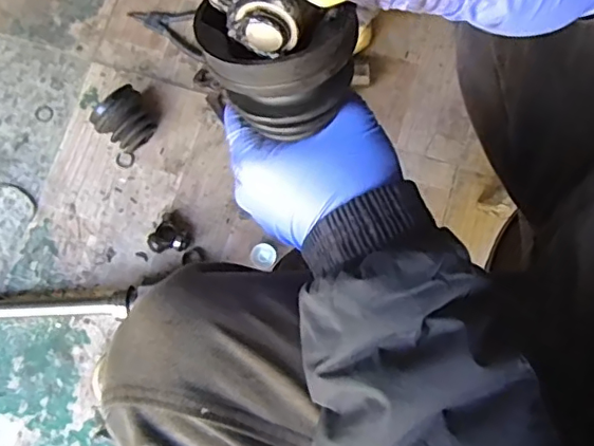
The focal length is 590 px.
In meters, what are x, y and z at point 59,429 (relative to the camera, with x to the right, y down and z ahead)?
(-0.341, 0.297, 0.834)

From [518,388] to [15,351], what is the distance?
2.569ft

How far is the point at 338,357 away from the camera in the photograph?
28.9 cm

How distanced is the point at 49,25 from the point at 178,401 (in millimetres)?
872

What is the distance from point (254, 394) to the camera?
33.1cm

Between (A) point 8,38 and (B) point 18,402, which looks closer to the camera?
(B) point 18,402

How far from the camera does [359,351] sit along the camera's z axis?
11.29 inches

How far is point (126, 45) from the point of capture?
97.0 cm

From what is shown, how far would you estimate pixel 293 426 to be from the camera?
13.15 inches

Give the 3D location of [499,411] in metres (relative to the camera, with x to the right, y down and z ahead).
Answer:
(0.094, 0.088, 0.278)

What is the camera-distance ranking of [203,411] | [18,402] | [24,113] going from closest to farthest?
[203,411] < [18,402] < [24,113]

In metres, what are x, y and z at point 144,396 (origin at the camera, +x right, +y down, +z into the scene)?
(-0.086, 0.098, 0.330)

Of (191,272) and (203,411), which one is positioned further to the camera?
(191,272)

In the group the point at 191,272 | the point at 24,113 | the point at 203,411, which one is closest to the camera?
the point at 203,411

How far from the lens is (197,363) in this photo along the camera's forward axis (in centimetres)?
33.0

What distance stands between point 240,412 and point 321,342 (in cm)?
6.9

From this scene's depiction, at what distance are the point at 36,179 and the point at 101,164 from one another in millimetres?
115

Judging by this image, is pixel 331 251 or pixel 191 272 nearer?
pixel 331 251

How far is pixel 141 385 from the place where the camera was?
33.3 cm

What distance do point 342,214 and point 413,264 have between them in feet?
0.16

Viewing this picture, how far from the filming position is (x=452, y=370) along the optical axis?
27.9cm

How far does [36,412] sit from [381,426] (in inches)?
28.39

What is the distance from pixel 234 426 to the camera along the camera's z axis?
32.4 cm
